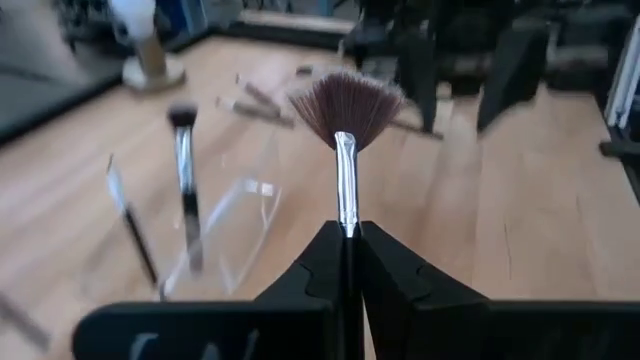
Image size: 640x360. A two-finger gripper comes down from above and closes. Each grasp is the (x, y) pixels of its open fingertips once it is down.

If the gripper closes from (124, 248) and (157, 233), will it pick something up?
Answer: Yes

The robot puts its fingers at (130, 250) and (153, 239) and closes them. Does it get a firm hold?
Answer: Yes

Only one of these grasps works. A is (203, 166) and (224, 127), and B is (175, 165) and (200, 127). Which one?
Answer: B

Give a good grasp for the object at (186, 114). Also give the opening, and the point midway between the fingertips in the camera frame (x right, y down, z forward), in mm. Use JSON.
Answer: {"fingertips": [[163, 147], [193, 158]], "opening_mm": 34, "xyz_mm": [-118, -25, 264]}

